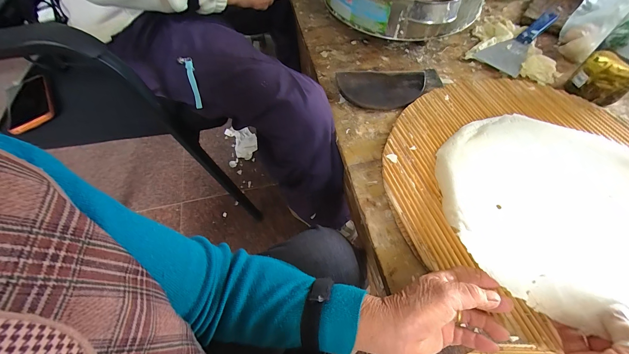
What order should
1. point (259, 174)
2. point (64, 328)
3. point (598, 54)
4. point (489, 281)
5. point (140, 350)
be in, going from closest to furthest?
point (64, 328), point (140, 350), point (489, 281), point (598, 54), point (259, 174)

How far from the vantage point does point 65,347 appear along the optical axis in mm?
141

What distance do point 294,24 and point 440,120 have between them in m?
0.565

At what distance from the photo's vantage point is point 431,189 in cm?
40.6

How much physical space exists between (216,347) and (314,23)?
70.5 centimetres

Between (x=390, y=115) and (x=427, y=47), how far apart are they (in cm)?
24.0

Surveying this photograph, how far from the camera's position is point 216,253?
319 mm

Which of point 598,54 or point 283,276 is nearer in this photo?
point 283,276

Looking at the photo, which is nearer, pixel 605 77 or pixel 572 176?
pixel 572 176

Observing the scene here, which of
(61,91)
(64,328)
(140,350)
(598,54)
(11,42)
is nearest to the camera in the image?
(64,328)

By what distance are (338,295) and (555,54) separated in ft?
2.358

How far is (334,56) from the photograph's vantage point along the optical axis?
61.5cm

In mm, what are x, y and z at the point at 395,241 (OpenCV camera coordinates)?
(114, 91, 380)

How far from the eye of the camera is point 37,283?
0.144 meters

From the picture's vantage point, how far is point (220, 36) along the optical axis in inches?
20.63

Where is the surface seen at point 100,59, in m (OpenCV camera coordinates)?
(-0.314, -0.172, 0.394)

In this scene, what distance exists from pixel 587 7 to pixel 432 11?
1.254 feet

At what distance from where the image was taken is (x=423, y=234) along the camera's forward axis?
1.210ft

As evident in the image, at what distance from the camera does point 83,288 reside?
16.0 cm

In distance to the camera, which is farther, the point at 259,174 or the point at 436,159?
the point at 259,174

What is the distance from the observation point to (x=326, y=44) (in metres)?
0.641

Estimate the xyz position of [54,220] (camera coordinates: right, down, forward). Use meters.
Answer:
(-0.152, 0.025, 0.157)

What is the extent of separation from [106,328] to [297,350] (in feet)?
0.626
